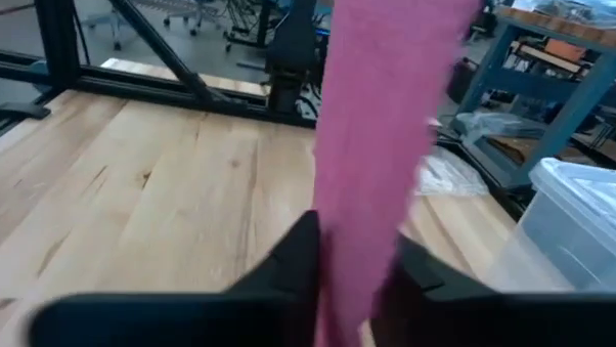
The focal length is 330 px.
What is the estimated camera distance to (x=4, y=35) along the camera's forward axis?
7.487 feet

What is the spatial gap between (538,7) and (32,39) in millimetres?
3141

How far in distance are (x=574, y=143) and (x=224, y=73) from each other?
8.003 feet

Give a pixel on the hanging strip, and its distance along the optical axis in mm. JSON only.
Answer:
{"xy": [356, 251], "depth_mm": 76}

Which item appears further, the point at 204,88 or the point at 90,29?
the point at 90,29

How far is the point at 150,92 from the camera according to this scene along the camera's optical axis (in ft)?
1.851

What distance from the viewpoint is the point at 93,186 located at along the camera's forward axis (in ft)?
1.206

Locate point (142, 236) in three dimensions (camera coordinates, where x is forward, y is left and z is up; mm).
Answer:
(327, 164, -63)

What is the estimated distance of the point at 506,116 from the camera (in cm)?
182.9

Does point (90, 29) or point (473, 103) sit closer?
point (473, 103)

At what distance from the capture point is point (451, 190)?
1.794 feet

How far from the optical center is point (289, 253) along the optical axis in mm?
74

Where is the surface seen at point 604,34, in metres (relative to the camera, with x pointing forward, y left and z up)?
(1.173, -1.046, 0.491)

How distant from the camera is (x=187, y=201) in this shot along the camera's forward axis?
0.384m

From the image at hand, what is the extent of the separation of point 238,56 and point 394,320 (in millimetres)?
3378

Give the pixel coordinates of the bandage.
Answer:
(382, 134)

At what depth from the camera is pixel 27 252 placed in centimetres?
28.3

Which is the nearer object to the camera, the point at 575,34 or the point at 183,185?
the point at 183,185

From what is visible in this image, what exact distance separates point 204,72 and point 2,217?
2.559 m
